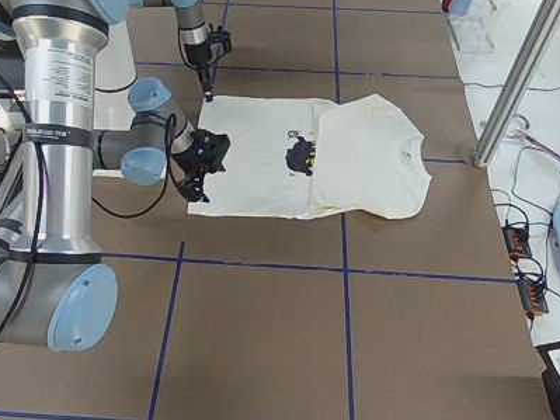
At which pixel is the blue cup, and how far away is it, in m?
(462, 2), 1.944 m
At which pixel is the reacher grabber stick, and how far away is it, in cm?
(518, 132), 166.4 cm
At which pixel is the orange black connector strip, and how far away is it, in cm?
(531, 284), 128.7 cm
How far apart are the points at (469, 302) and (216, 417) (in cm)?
63.0
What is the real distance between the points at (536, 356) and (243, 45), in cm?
133.9
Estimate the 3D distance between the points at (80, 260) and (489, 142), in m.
1.14
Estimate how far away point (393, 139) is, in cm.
150.2
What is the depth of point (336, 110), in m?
1.54
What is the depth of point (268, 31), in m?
1.85
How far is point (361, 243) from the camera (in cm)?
128.6
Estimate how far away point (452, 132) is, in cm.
152.7
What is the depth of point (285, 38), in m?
1.82
